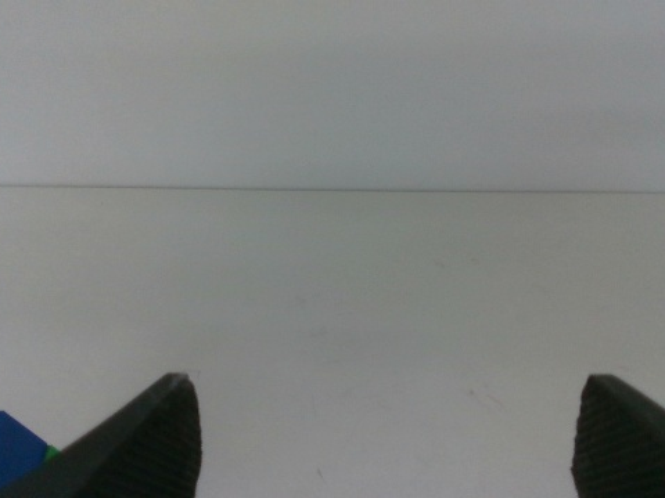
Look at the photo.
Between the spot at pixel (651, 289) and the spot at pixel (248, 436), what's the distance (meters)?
That's roughly 0.36 m.
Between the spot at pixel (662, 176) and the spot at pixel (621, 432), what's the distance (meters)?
That's roughly 0.56 m.
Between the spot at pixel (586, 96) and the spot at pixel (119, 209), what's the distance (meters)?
That's roughly 0.48 m.
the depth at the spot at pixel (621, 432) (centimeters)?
About 10 cm from the camera.
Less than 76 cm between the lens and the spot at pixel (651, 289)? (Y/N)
Y
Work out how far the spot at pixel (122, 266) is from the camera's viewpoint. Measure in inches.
Roughly 25 in from the viewpoint.
